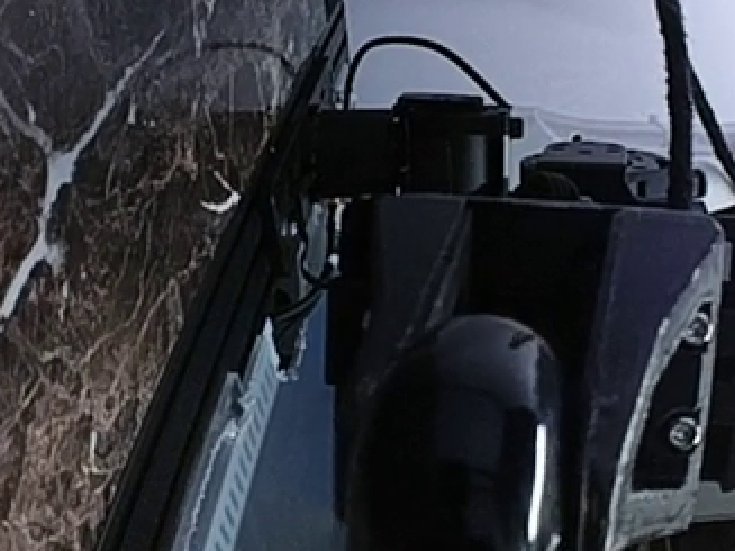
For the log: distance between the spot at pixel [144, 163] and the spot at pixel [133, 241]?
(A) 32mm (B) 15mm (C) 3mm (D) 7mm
A
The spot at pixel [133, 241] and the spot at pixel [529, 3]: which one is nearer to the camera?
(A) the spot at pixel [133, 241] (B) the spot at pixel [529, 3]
A
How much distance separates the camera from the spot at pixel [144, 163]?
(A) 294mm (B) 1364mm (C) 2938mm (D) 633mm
A
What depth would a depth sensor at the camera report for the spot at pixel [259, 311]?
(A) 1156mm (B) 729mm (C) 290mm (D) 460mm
D
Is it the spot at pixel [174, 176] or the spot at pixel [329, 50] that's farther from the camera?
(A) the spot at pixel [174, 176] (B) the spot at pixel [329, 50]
B
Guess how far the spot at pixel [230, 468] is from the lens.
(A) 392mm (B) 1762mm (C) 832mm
A
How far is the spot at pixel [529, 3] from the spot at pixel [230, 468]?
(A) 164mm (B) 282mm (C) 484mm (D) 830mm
C
